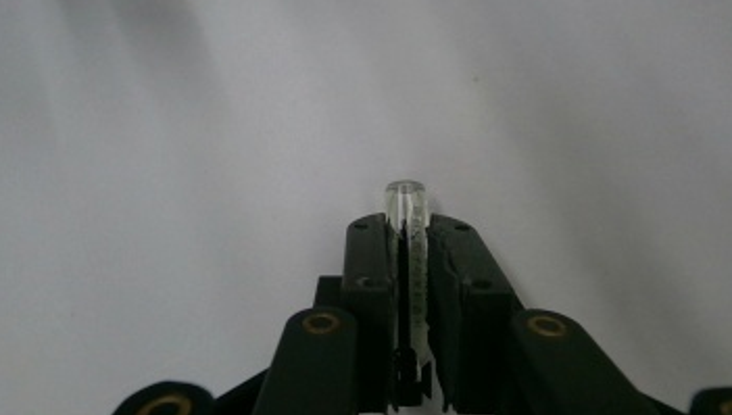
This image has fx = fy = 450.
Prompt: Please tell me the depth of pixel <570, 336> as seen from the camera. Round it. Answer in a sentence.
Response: Pixel <570, 336> sits about 7cm away.

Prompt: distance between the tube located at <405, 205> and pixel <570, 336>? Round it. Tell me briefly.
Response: About 4cm.

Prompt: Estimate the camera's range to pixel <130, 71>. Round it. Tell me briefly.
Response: 14cm from the camera.

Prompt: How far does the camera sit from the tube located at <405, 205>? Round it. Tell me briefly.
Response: Estimated at 10cm.

